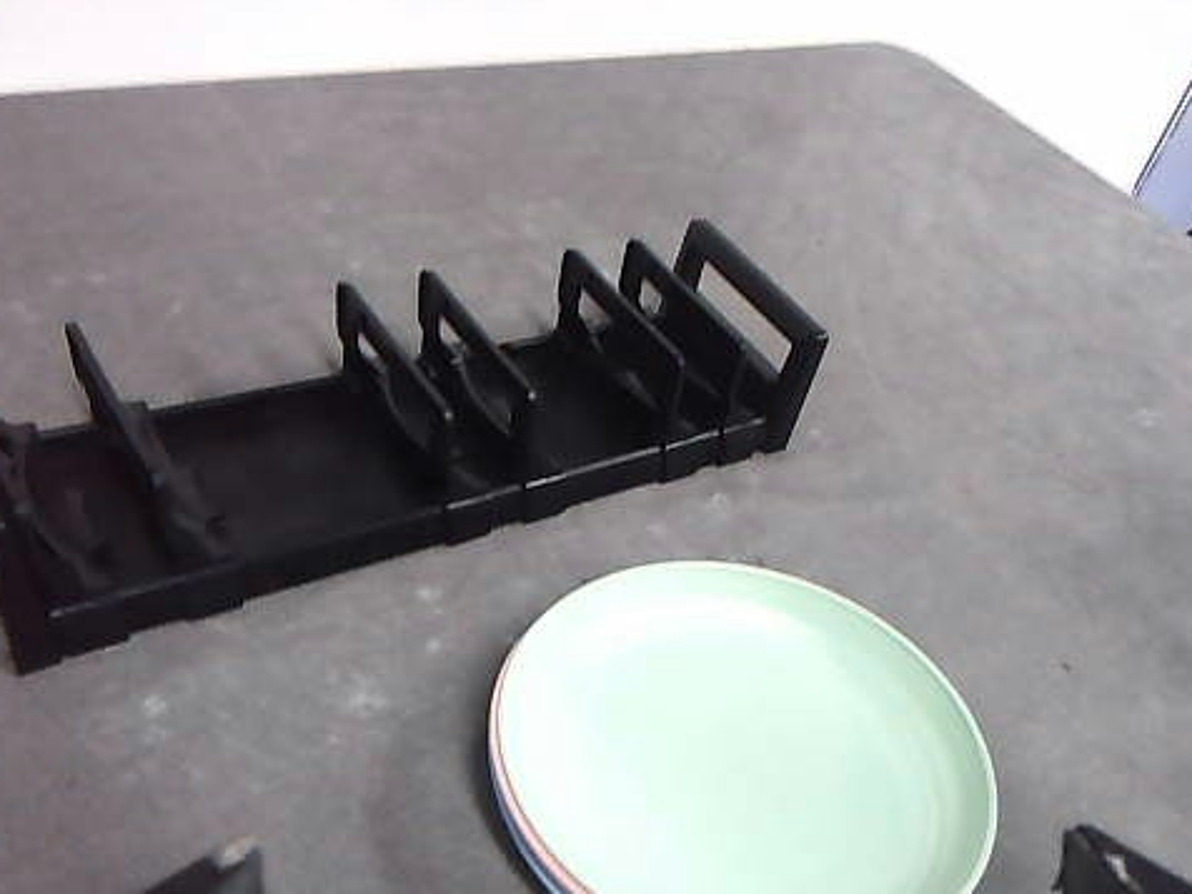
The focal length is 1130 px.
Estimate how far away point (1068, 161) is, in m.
1.06
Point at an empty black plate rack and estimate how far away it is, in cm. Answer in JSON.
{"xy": [349, 431], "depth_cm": 56.8}
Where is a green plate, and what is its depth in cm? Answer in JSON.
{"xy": [745, 757], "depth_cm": 48.6}
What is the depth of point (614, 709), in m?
0.49
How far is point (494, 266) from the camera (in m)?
0.71
